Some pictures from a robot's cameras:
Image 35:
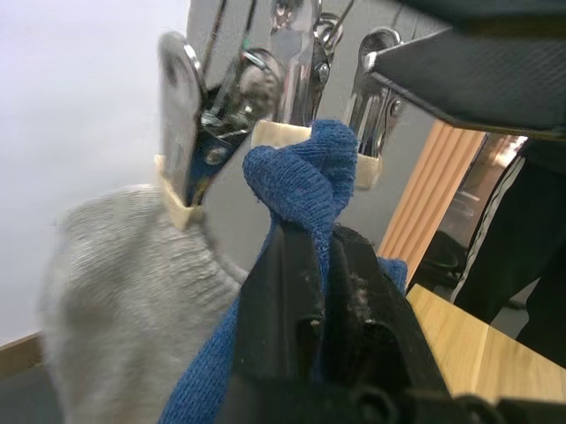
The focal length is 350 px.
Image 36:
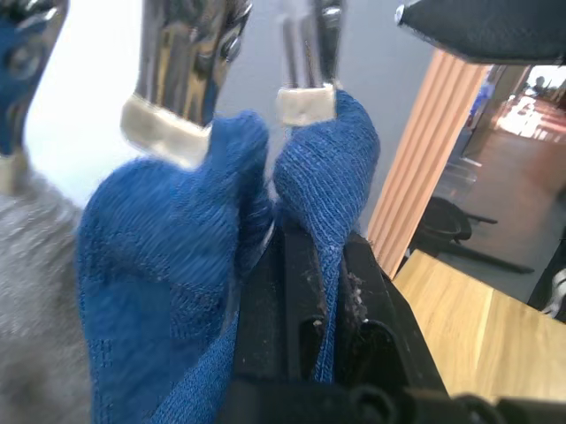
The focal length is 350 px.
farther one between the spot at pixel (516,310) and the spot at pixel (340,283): spot at pixel (516,310)
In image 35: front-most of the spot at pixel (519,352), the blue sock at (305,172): blue sock at (305,172)
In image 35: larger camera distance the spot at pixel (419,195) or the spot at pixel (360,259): spot at pixel (419,195)
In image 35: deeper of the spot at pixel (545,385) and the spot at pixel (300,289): spot at pixel (545,385)
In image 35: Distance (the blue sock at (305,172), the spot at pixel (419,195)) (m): 0.329
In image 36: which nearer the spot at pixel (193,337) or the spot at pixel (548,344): spot at pixel (193,337)
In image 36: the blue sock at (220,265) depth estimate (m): 0.078
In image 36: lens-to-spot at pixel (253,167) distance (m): 0.078
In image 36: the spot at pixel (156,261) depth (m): 0.076
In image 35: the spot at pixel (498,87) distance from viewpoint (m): 0.078
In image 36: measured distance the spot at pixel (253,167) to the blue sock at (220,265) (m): 0.023
